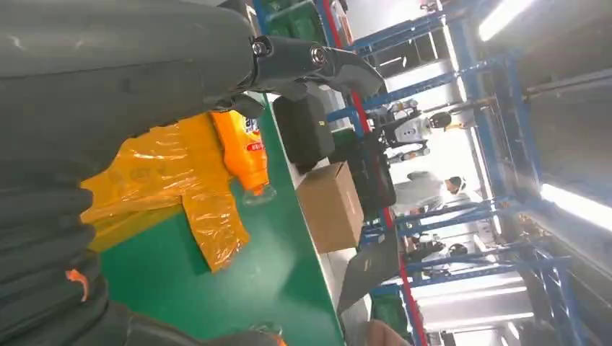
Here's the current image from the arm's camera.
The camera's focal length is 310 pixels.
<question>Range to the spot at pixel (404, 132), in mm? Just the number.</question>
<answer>2536</answer>
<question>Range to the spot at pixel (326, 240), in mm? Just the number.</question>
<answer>857</answer>
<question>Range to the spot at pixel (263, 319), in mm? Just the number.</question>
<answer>537</answer>
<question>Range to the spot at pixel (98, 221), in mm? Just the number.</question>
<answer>313</answer>
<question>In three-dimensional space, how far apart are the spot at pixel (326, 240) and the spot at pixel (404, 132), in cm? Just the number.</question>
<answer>190.5</answer>
